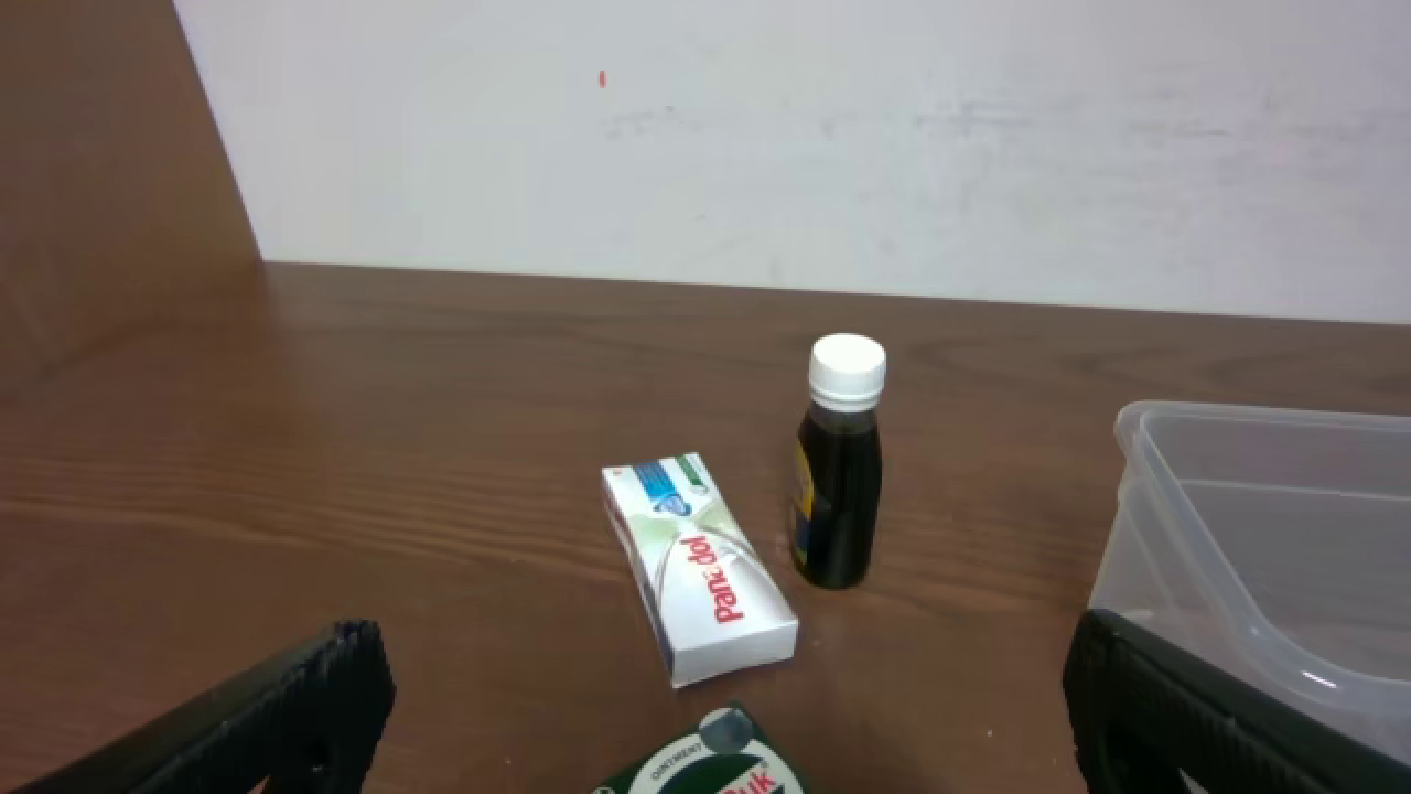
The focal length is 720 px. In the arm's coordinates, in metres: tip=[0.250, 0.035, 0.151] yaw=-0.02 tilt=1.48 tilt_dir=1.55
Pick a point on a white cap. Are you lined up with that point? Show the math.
White cap: at (849, 356)
Spot straight below the gripper: below the picture
Gap right in the picture ≈ 0.053 m
Gap up in the picture ≈ 0.181 m
Picture right, in the arm's axes = (cos(yaw), sin(yaw)) = (cos(-0.02), sin(-0.02)) = (1.000, -0.020)
Picture up, in the arm's axes = (-sin(yaw), cos(yaw)) = (0.020, 1.000)
Move = gap right × picture right + gap up × picture up = 0.053 × (1.000, -0.020) + 0.181 × (0.020, 1.000) = (0.057, 0.180) m
Target = tip + move = (0.250, 0.035) + (0.057, 0.180) = (0.307, 0.215) m
Length of the move = √(0.057² + 0.180²) = 0.189 m
Lined up (within 0.02 m)? 0.189 ≥ 0.02, so no
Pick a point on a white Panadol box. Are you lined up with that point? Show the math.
White Panadol box: at (722, 618)
Spot straight below the gripper: below the picture
Gap right in the picture ≈ 0.006 m
Gap up in the picture ≈ 0.126 m
Picture right, in the arm's axes = (cos(yaw), sin(yaw)) = (cos(-0.02), sin(-0.02)) = (1.000, -0.020)
Picture up, in the arm's axes = (-sin(yaw), cos(yaw)) = (0.020, 1.000)
Move = gap right × picture right + gap up × picture up = 0.006 × (1.000, -0.020) + 0.126 × (0.020, 1.000) = (0.009, 0.126) m
Target = tip + move = (0.250, 0.035) + (0.009, 0.126) = (0.259, 0.161) m
Length of the move = √(0.009² + 0.126²) = 0.126 m
Lined up (within 0.02 m)? 0.126 ≥ 0.02, so no
